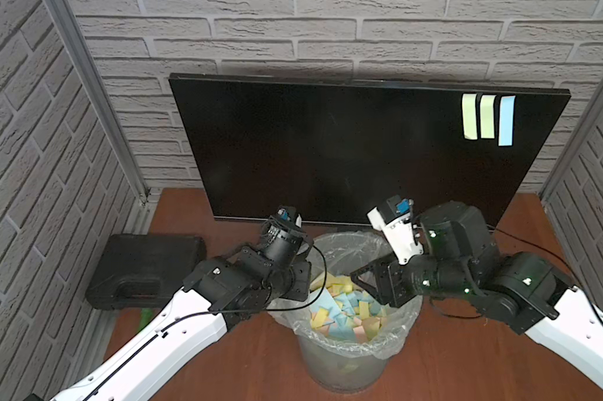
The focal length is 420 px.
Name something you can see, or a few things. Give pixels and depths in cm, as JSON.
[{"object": "blue sticky note", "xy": [507, 102], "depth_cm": 64.7}, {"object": "yellow-green sticky note", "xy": [486, 103], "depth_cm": 65.2}, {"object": "grey waste bin", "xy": [345, 371], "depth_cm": 77.1}, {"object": "black plastic tool case", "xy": [128, 276], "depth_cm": 96.0}, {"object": "green sticky note", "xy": [468, 100], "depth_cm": 65.0}]
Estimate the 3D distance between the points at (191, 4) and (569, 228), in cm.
108.6
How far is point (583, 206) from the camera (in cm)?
110.1
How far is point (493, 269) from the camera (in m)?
0.510
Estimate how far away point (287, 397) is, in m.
0.871
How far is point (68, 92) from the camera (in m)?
0.919
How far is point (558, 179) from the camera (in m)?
1.188
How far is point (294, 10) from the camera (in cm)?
87.0
